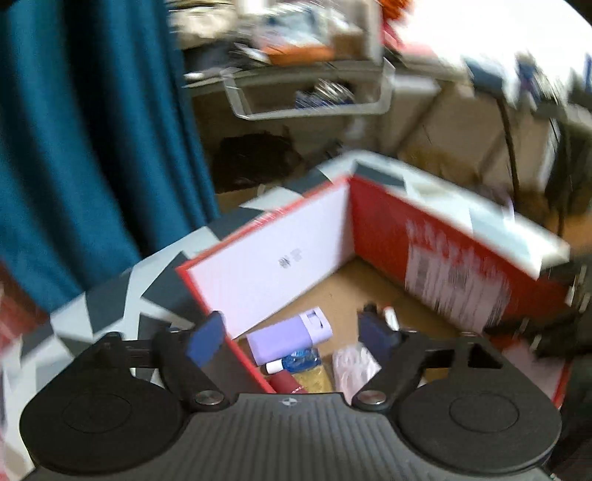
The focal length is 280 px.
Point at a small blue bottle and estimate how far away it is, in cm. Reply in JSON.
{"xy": [305, 359], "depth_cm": 25.9}
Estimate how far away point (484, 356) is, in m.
0.07
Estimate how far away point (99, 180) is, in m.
0.34
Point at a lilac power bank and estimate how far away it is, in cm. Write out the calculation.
Position in the image: (309, 328)
Endpoints: (251, 351), (328, 321)
Span in pixels = sqrt((328 - 251)**2 + (351 - 321)**2) = 83 px
True span ~ 8.4 cm
Distance from the camera = focal length * true span / span in pixels = 280 * 8.4 / 83 = 28.3 cm
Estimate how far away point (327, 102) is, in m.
0.58
